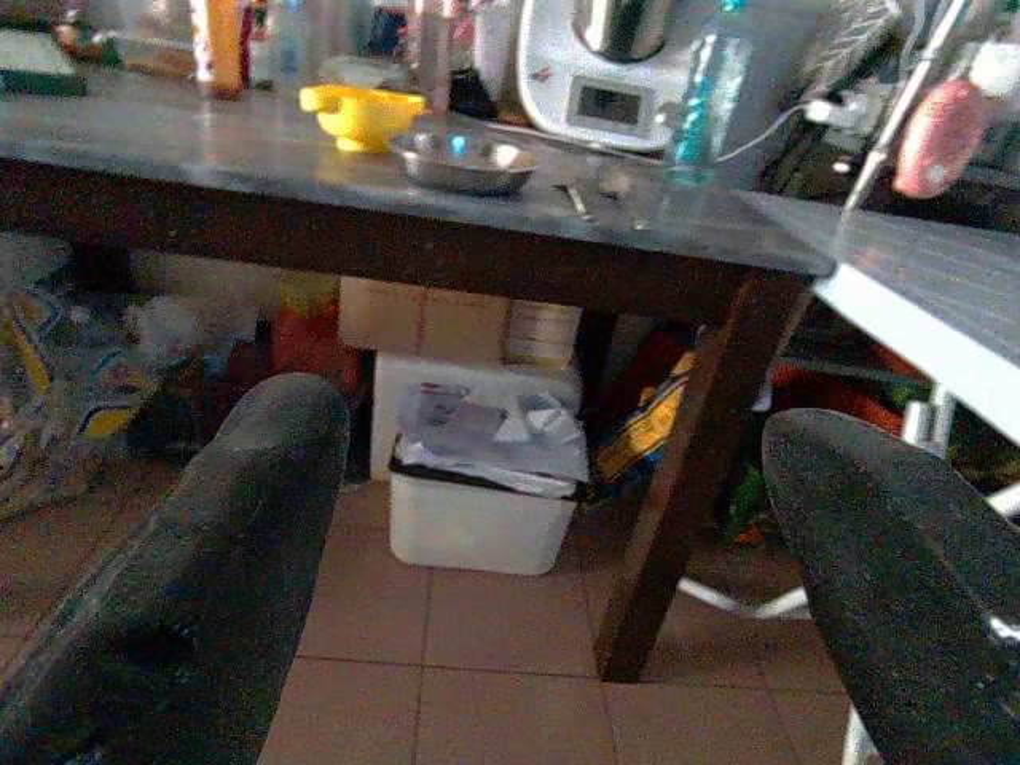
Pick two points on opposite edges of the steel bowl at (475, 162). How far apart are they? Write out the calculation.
Real span ≈ 13.1 cm
Edge pixels: (392, 151), (533, 171)
Apparent span = √((533 − 392)² + (171 − 151)²) = 142 px
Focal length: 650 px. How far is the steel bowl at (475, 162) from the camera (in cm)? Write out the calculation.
Distance from the camera = focal length × real span / apparent span = 650 × 13.1 / 142 = 60.0 cm
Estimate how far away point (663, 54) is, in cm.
96.5
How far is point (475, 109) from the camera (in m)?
1.065
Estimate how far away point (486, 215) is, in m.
0.575
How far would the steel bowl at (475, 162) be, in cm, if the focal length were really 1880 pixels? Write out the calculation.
Distance from the camera = focal length × real span / apparent span = 1880 × 13.1 / 142 = 173.4 cm
